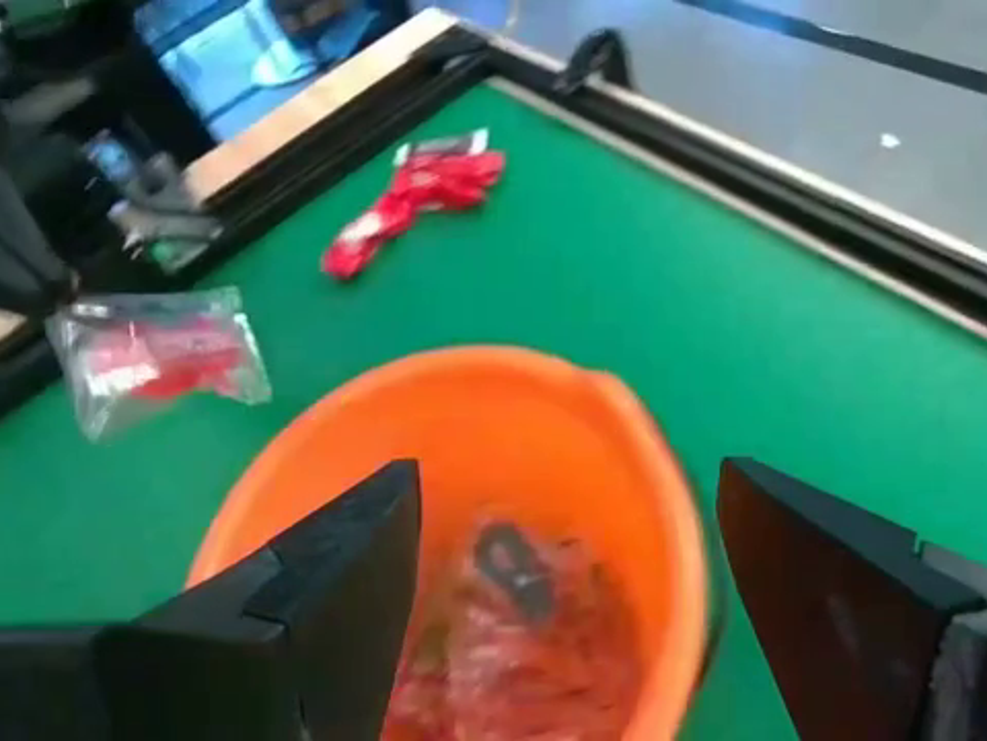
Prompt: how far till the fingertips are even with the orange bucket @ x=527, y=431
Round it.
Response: roughly 5 in

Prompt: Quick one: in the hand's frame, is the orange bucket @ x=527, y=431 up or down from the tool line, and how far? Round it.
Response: down 2 in

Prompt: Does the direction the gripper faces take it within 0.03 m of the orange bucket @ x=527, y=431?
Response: nope

